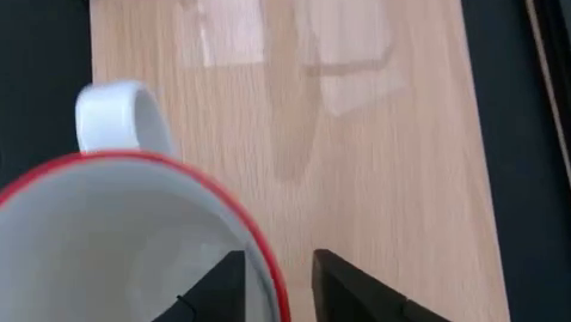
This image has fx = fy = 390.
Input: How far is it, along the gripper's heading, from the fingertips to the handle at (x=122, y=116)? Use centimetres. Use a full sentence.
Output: In the gripper's forward direction, the gap from the tips to the handle at (x=122, y=116) measures 1.7 cm.
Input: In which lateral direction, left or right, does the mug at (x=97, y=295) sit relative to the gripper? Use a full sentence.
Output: Relative to the gripper, the mug at (x=97, y=295) is on the left.
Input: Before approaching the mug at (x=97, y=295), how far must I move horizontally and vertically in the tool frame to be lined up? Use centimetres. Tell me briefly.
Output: You'd move 6.1 cm left and 2.3 cm down.
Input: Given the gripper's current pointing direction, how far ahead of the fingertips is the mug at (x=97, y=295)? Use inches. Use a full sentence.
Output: The along-axis distance from the fingertips to the mug at (x=97, y=295) works out to 0.8 in.
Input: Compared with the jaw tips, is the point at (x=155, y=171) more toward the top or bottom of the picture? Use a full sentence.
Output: The point at (x=155, y=171) is closer to the top edge than the jaw tips.
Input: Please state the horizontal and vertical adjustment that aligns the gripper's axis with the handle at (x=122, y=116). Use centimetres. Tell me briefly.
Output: You'd move 4.4 cm left and 3.9 cm up.
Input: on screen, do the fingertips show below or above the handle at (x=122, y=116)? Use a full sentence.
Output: The fingertips appear below the handle at (x=122, y=116) in the 2D image.
